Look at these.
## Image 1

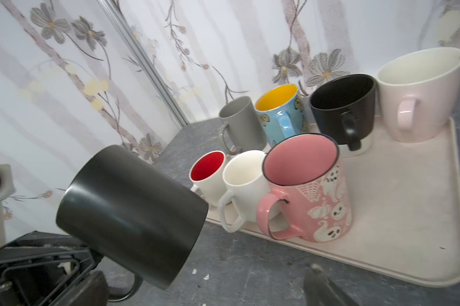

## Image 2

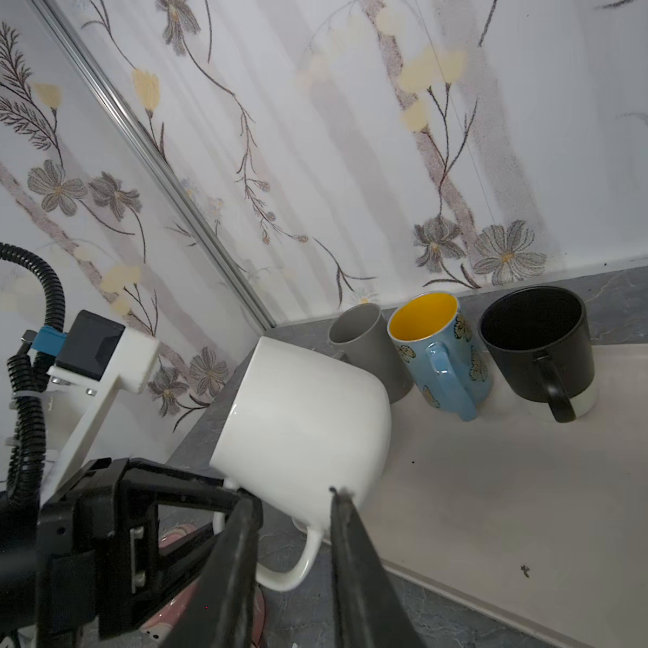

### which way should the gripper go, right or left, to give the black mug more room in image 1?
Left

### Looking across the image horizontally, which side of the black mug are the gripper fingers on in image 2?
Left

